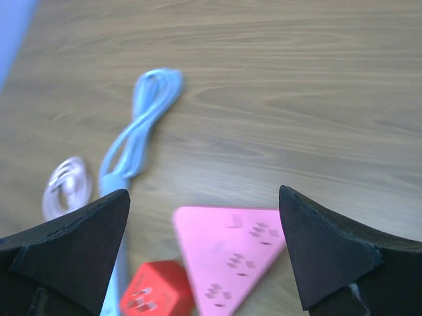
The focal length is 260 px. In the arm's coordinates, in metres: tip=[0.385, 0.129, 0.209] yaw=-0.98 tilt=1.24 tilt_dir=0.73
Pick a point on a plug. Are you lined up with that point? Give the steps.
Plug: pixel (157, 293)
Spot straight below the gripper: (261, 219)
Offset right in the picture: about -0.112 m
Offset up in the picture: about -0.072 m
Picture right, in the arm's axes = (cos(yaw), sin(yaw)) = (cos(-0.98), sin(-0.98)) = (0.557, -0.830)
Picture up, in the arm's axes = (-sin(yaw), cos(yaw)) = (0.830, 0.557)
Move = offset right * picture right + offset up * picture up = -0.112 * (0.557, -0.830) + (-0.072) * (0.830, 0.557) = (-0.122, 0.053) m
Goal = tip + move = (0.385, 0.129) + (-0.122, 0.053) = (0.263, 0.182) m
Length of the move = sqrt((-0.122)^2 + 0.053^2) = 0.133 m
Lined up (within 0.02 m)? 0.133 >= 0.02, so no
